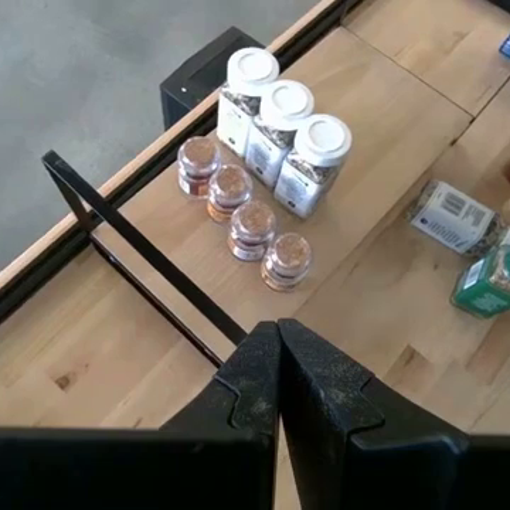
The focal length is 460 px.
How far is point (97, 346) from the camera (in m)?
0.457
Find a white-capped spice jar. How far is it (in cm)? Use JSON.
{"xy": [322, 143], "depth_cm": 37.2}
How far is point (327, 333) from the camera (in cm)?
47.2
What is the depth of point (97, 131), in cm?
157.0
